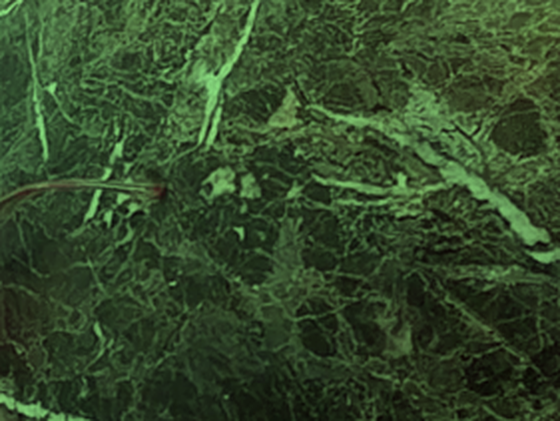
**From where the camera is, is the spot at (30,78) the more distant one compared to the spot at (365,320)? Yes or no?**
Yes.

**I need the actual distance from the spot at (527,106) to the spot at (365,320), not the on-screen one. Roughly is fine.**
77 mm.

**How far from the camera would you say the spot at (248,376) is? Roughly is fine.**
220 mm.

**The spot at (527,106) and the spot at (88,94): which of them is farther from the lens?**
The spot at (88,94).

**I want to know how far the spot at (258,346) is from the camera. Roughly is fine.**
220 mm.

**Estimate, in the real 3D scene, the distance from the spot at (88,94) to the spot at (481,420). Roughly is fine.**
234 mm.

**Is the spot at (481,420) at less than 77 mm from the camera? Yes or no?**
No.

